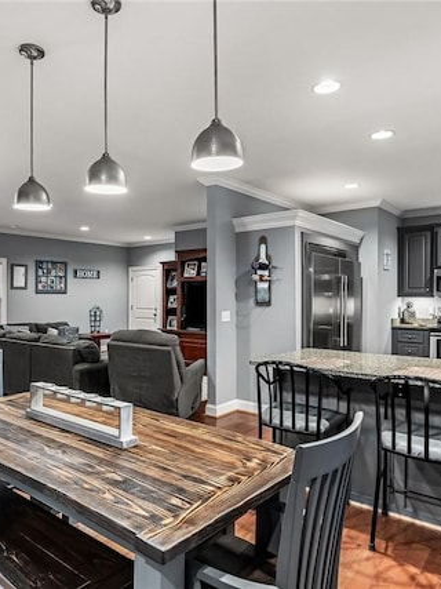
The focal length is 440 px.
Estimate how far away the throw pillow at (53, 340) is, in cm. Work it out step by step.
Edge pixels: (40, 338), (70, 341)
Physical size ≈ 35.8 cm
Size in the image = √((70 − 40)² + (341 − 338)²) = 30 px
Distance from the camera = focal length × physical size / size in the image = 440 × 35.8 / 30 = 525.1 cm
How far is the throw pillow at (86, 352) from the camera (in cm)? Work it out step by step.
Edge pixels: (74, 351), (100, 351)
Physical size ≈ 28.7 cm
Size in the image = 100 − 74 = 26 px
Distance from the camera = focal length × physical size / size in the image = 440 × 28.7 / 26 = 485.7 cm
